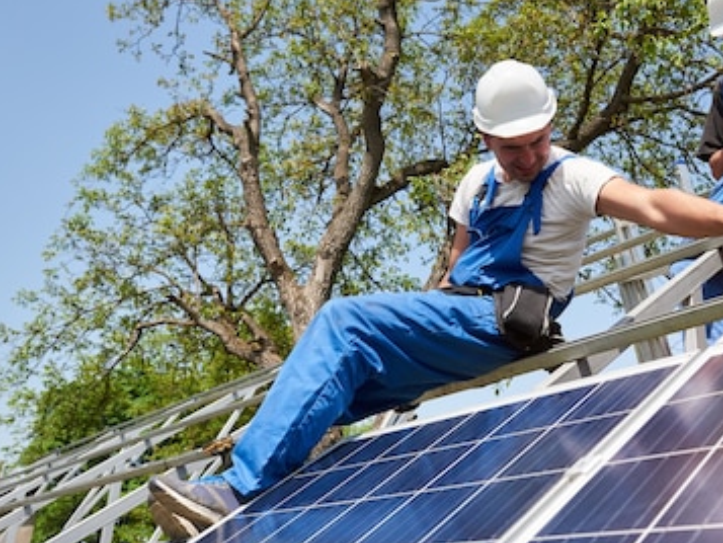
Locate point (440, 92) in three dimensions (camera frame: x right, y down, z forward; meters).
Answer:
(1.52, -3.46, 16.13)

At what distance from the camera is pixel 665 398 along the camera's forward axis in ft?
7.21

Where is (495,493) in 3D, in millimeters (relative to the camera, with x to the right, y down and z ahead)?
(353, 584, 2227)

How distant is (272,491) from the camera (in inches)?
137

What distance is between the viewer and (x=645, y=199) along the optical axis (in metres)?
3.44

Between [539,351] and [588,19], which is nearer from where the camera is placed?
[539,351]

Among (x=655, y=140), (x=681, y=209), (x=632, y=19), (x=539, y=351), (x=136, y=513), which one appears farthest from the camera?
(x=136, y=513)

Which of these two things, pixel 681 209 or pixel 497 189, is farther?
pixel 497 189

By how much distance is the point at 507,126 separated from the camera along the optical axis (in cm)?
395

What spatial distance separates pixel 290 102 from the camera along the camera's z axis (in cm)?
1747

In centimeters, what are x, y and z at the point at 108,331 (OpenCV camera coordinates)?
(-456, 107, 1615)

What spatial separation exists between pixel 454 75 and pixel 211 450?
1259 cm

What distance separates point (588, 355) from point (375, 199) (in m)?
12.1

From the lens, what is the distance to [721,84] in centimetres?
485

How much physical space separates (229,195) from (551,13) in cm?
732

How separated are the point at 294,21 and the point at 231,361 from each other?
26.4 ft

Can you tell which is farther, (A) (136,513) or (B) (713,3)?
(A) (136,513)

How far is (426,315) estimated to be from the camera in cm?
376

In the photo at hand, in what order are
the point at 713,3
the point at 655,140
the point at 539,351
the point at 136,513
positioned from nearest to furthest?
the point at 539,351
the point at 713,3
the point at 655,140
the point at 136,513

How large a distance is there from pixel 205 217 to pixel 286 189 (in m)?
1.67

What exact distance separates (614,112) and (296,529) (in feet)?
39.5

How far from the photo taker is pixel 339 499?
2.92 meters

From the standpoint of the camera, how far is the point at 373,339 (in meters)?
3.73
